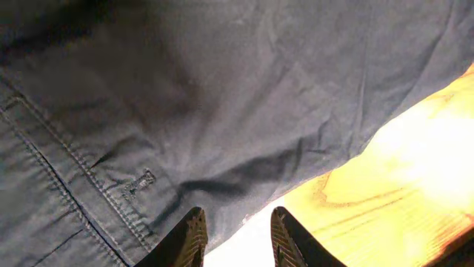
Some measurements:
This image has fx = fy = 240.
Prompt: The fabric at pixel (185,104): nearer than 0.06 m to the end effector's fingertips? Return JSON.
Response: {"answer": false}

